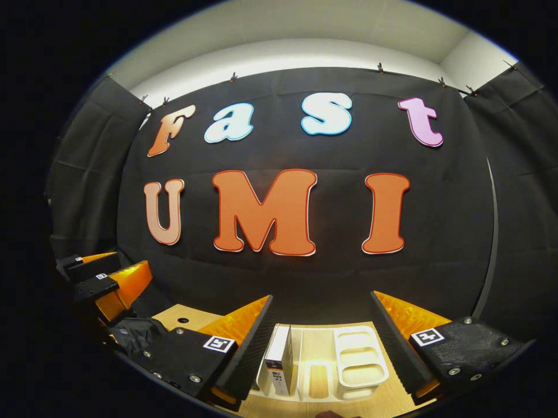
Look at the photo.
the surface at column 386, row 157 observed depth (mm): 508
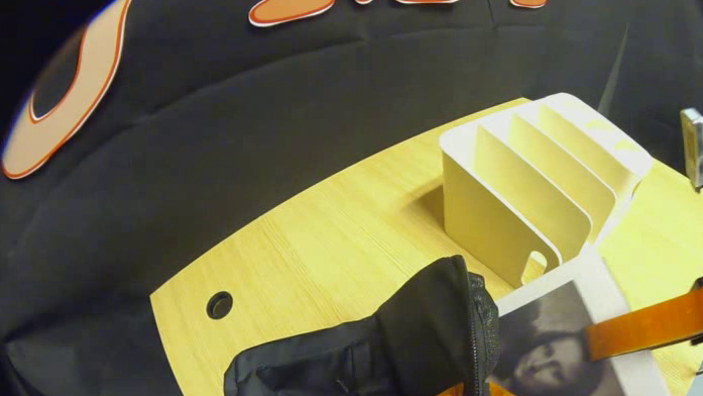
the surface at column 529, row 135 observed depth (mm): 475
